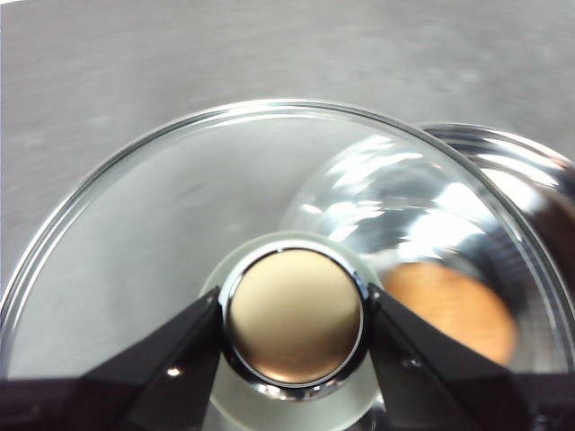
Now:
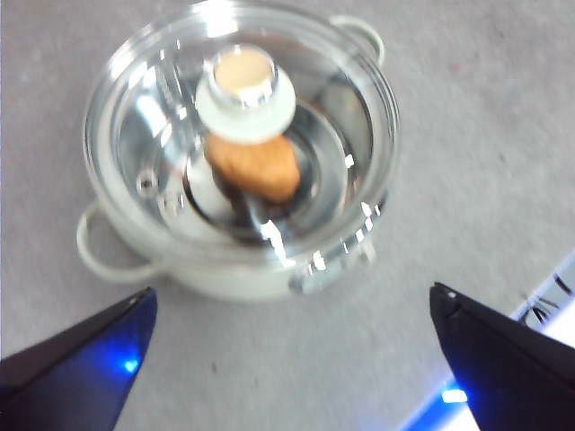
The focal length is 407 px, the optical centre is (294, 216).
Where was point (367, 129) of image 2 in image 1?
out of view
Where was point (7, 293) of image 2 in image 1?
hidden
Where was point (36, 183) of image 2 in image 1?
[162, 250]
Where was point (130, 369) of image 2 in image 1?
moved
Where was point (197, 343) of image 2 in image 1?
out of view
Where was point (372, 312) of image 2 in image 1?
out of view
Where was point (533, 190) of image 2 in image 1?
out of view
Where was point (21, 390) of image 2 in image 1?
on the gripper
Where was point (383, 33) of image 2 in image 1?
out of view
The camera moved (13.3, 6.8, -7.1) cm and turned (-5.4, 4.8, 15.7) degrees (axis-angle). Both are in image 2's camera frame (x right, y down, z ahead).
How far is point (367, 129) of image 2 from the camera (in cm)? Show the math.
Match in image 1: out of view, so can't triangulate
Depth by eye ≈ 35.4 cm
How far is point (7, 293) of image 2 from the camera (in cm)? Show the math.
Match in image 1: hidden, so can't triangulate
Depth by eye ≈ 40.4 cm
